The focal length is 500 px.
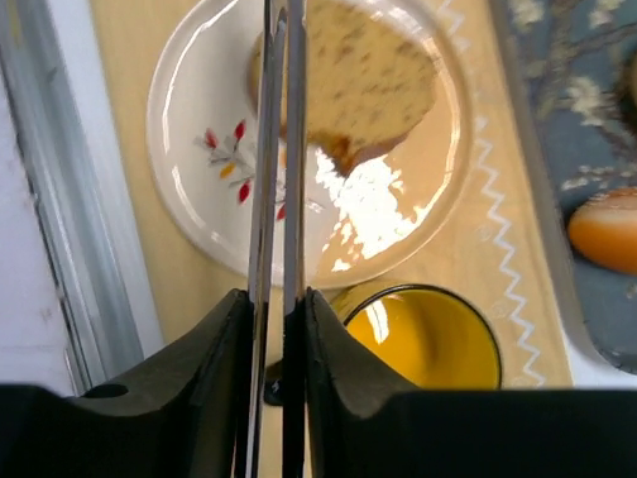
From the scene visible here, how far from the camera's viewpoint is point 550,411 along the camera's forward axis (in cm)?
3.3

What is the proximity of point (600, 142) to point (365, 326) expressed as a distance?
19.6 centimetres

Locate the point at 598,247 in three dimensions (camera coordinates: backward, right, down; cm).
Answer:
(-29.9, 16.6, 0.5)

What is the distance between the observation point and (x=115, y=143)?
319mm

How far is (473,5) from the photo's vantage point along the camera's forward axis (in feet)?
1.079

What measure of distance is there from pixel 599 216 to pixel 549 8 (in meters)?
0.144

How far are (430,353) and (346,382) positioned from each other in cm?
24.7

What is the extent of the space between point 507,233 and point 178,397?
293 millimetres

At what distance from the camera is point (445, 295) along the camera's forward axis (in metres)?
0.242

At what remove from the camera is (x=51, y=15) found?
0.317m

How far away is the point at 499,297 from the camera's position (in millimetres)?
325

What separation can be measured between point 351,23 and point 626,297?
0.248 metres

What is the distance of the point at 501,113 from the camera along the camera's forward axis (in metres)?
0.328

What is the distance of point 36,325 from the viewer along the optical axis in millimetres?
310

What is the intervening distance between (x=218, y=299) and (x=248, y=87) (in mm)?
136

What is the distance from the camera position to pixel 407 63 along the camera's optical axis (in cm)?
29.7

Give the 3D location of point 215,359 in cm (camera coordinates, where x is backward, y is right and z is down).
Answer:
(-9.7, -2.0, 2.4)

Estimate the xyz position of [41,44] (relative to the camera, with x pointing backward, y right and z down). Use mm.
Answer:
(-316, -182, -127)
